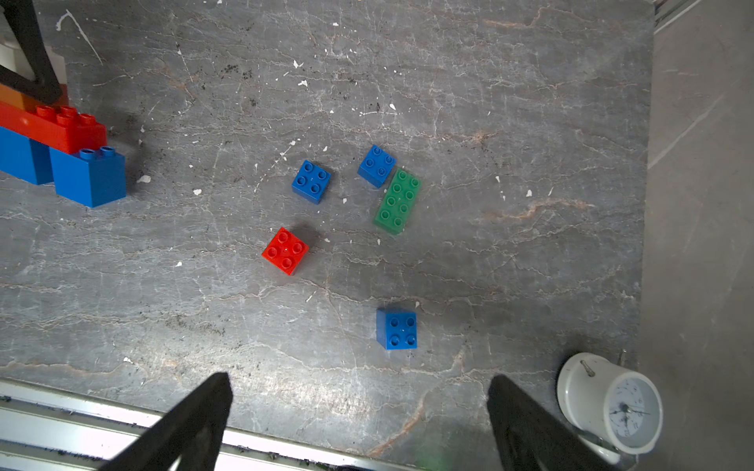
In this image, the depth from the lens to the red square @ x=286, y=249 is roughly 9.8 inches.
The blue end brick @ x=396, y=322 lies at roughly 10.1 inches from the camera.
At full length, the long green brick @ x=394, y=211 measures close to 2.7 inches.
